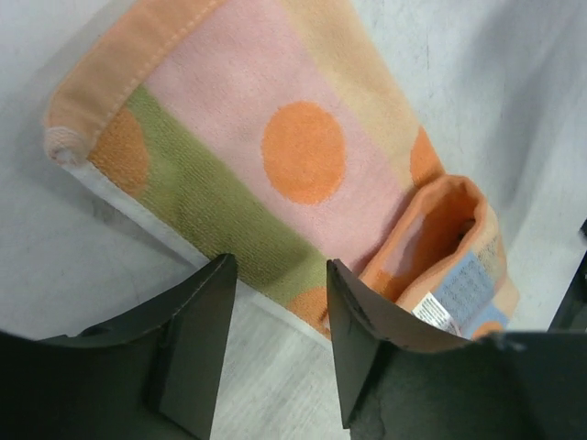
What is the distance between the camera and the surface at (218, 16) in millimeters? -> about 132 mm
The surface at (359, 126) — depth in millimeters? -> about 182 mm
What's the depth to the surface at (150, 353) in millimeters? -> about 70 mm
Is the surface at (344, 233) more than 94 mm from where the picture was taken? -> yes
